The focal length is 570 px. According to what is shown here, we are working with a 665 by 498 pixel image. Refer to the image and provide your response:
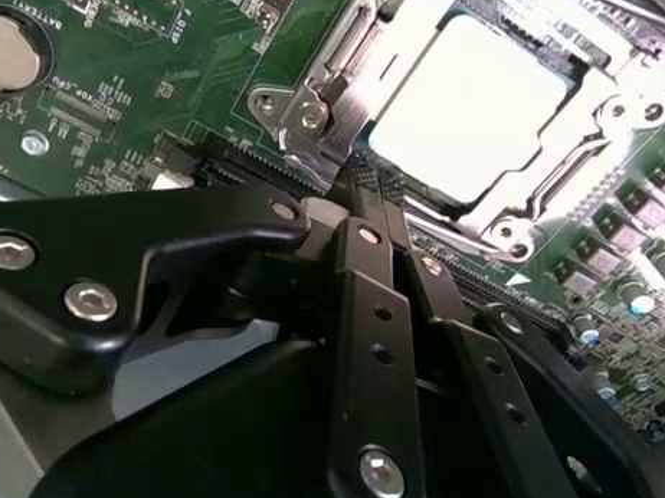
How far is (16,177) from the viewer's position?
17.2 centimetres

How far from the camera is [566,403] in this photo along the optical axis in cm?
10.1

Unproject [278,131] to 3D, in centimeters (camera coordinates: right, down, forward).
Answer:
(-1.5, -3.3, 16.0)

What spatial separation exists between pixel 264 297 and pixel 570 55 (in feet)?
0.34

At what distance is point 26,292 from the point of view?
0.221ft

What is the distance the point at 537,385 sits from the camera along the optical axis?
105 millimetres

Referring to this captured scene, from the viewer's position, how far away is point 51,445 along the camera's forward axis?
0.210 ft

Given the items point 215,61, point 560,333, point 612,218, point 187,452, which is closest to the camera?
point 187,452

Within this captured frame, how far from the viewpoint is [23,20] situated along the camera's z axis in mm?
143

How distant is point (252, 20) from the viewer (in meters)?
0.15

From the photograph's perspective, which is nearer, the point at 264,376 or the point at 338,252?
the point at 264,376

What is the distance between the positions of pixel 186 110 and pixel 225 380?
0.346ft

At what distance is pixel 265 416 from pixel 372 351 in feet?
0.06

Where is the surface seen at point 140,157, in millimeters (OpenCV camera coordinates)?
(-57, -27, 168)

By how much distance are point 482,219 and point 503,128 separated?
0.03m

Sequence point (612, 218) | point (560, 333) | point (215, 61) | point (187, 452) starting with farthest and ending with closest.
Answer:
1. point (560, 333)
2. point (612, 218)
3. point (215, 61)
4. point (187, 452)

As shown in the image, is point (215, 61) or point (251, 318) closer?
point (251, 318)

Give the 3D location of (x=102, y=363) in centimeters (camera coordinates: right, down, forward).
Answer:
(-2.8, 1.4, 6.9)

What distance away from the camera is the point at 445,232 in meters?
0.18

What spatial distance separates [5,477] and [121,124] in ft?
0.38

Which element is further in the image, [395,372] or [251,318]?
[251,318]

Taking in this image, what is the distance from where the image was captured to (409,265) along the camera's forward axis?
12.1 centimetres
